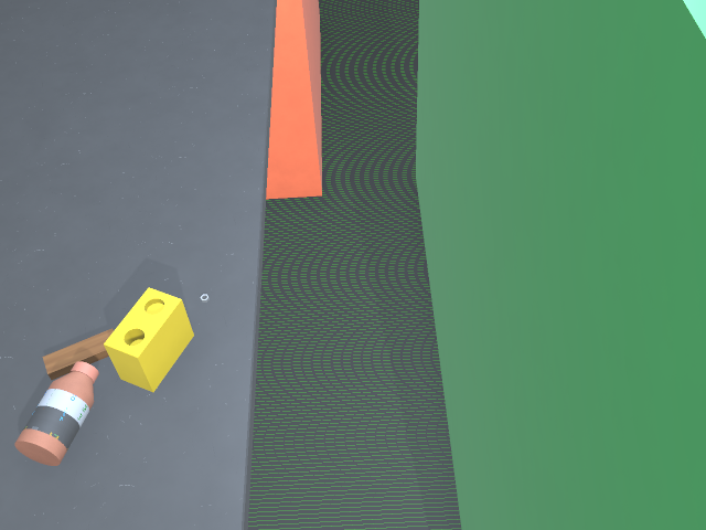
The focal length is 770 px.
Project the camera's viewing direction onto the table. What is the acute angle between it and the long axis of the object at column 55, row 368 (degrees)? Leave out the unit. 66
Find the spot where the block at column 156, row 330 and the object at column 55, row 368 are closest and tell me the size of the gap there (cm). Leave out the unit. 2.4
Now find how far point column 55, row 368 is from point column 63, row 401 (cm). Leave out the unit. 8.7
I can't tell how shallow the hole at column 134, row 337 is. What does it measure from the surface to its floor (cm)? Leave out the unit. 2.1
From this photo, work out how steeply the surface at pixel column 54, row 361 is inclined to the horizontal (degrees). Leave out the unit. 0
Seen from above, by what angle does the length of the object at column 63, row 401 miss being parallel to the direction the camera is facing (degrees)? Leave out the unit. 18
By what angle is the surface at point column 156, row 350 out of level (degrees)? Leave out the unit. 90
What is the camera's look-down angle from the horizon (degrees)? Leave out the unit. 49
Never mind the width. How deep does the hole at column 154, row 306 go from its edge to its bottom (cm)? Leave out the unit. 0.9
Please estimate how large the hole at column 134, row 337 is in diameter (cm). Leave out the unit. 2.4
